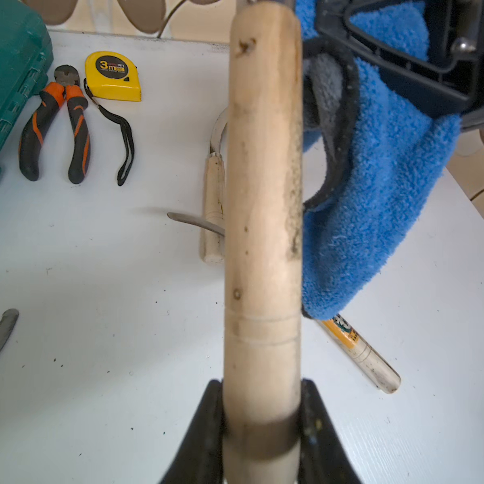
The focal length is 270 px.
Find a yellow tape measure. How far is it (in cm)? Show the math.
Location: (110, 71)
Endpoints: (113, 52), (113, 99)
Size in the image = 99 - 52 = 47 px
Physical size ~ 5.5 cm
Depth = focal length * physical size / size in the image = 270 * 5.5 / 47 = 31.6 cm
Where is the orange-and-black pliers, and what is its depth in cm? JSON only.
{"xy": [59, 91], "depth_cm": 29.5}
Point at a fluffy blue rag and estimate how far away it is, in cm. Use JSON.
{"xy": [403, 145], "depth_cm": 11.3}
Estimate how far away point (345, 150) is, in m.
0.10
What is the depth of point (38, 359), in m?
0.21
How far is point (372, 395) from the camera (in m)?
0.29
